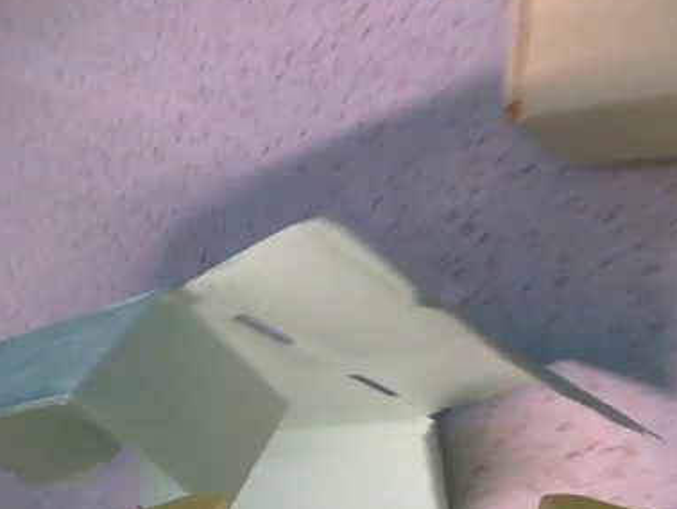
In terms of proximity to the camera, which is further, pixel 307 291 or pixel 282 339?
pixel 282 339

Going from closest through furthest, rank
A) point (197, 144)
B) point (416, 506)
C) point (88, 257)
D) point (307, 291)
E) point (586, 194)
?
point (307, 291) → point (586, 194) → point (416, 506) → point (197, 144) → point (88, 257)

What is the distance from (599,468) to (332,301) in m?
0.094

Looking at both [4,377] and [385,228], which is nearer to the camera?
[4,377]

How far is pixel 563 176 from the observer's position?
216mm

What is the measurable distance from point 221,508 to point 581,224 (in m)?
0.155

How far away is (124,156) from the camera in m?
0.420

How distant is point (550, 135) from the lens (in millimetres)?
186

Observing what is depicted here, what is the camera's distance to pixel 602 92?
0.540ft

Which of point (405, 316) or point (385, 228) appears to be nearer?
point (405, 316)

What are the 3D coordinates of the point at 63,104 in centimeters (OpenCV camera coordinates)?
(-19.0, -10.3, 49.5)

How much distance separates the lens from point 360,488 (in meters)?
0.252

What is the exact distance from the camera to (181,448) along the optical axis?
6.46 inches

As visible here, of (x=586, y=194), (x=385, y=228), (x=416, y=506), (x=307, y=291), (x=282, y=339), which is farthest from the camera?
(x=385, y=228)

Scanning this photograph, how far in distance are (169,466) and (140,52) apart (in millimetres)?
324

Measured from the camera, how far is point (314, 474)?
0.269 meters

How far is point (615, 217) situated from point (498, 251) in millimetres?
40

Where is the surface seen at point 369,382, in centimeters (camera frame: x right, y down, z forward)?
(1.0, 3.9, 21.1)

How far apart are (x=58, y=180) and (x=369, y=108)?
28.3 cm

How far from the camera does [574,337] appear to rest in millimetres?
205

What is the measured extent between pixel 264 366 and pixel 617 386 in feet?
0.326

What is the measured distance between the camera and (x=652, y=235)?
0.193m

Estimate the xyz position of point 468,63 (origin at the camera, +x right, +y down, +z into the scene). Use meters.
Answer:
(0.046, -0.068, 0.249)
